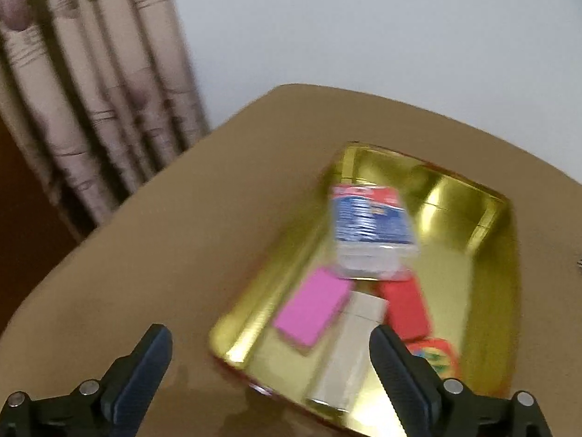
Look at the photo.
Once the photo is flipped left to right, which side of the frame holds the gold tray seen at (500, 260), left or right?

left

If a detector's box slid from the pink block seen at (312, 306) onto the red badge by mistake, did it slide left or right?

right

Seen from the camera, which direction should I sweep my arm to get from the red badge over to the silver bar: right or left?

left

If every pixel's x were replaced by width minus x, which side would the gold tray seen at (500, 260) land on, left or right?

left

